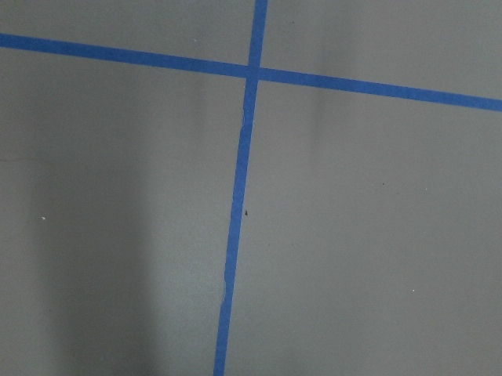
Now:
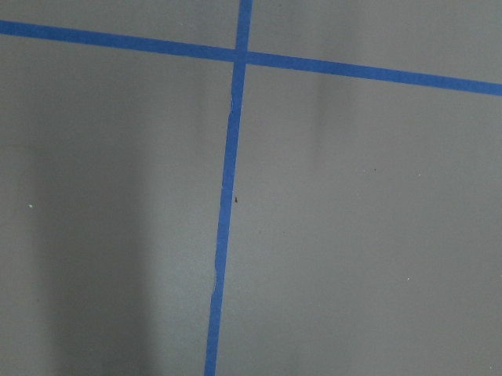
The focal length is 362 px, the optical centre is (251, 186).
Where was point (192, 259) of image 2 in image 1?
[202, 271]
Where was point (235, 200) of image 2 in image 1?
[245, 213]
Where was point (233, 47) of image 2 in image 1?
[246, 63]
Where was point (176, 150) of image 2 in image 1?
[188, 164]
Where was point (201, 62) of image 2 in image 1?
[214, 77]
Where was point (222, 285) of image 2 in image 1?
[231, 296]
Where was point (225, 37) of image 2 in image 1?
[238, 53]
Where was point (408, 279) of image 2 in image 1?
[412, 290]
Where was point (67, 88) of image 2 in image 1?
[81, 103]
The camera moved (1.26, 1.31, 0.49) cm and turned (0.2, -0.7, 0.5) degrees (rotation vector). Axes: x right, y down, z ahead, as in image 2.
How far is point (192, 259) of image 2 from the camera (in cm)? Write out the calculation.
Match in image 1: (202, 271)
Lens distortion: small
Corrected for the turn = (202, 271) rotated by (-0.2, 0.7, -0.5) degrees = (207, 273)
Parallax in x = 207 - 192 = 15 px
Pixels from centre = 207 - 251 = -44 px
Depth = (focal length * move right - pixels from centre * move ahead) / parallax = (362 * 1.26 - (-44) * 0.49) / 15 = (456.12 - (-21.56)) / 15 = 477.68 / 15 = 31.8 cm
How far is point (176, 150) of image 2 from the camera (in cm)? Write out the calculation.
Match in image 1: (188, 164)
Lens distortion: small
Corrected for the turn = (188, 164) rotated by (-0.2, 0.7, -0.5) degrees = (192, 166)
Parallax in x = 192 - 176 = 16 px
Pixels from centre = 192 - 251 = -59 px
Depth = (focal length * move right - pixels from centre * move ahead) / parallax = (362 * 1.26 - (-59) * 0.49) / 16 = (456.12 - (-28.91)) / 16 = 485.03 / 16 = 30.3 cm
